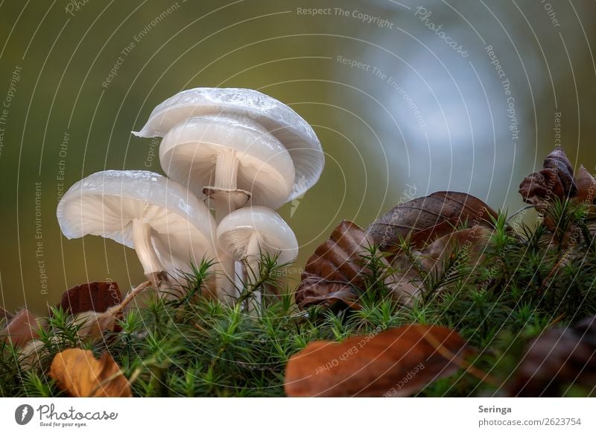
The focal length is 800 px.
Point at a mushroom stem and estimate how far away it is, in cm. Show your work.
Pixel: (253, 270)
Edge pixels: (252, 234), (253, 309)
Apparent span = sqrt((253 - 252)**2 + (309 - 234)**2) = 75 px
Actual span ~ 2.6 cm
Distance from the camera = focal length * actual span / apparent span = 800 * 2.6 / 75 = 27.7 cm
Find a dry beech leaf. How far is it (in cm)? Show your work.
Pixel: (375, 363)
Edge pixels: (286, 378), (466, 350)
Apparent span = sqrt((466 - 286)**2 + (378 - 350)**2) = 182 px
Actual span ~ 4.5 cm
Distance from the camera = focal length * actual span / apparent span = 800 * 4.5 / 182 = 19.8 cm
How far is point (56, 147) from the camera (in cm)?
29.8
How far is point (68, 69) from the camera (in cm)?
31.1
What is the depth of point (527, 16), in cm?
31.1
